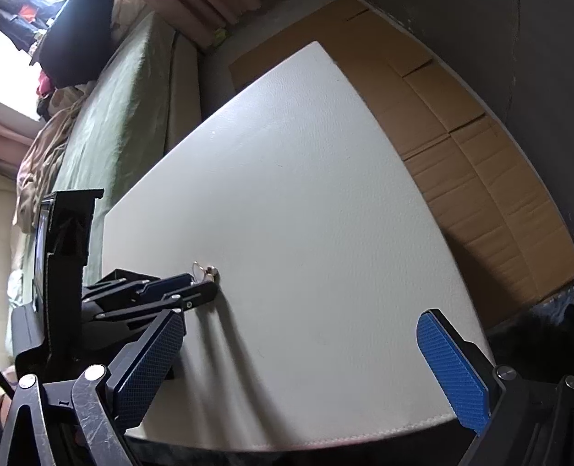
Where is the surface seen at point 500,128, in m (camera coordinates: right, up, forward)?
(0.518, 0.256, 0.506)

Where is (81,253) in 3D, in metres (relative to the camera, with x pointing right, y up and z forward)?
(-0.111, -0.011, 0.123)

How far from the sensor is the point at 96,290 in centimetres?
20.0

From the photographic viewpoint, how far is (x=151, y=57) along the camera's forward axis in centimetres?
81.4

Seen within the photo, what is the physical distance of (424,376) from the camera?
0.443 feet

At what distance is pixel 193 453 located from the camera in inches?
27.11

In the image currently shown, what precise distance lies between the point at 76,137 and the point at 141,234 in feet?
3.301

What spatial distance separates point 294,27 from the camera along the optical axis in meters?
1.033

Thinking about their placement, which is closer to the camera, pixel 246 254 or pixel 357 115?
pixel 357 115

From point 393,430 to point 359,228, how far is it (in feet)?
0.445

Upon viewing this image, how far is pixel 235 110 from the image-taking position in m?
0.299

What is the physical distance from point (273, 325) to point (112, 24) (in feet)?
5.974

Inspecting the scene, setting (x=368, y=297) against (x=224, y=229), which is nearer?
(x=368, y=297)

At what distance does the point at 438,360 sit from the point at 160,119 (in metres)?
0.861

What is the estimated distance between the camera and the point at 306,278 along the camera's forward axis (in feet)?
0.650

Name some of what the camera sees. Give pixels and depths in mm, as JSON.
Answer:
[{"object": "brooch", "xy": [205, 271], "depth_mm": 252}]

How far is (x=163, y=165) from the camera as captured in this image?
35.3 centimetres
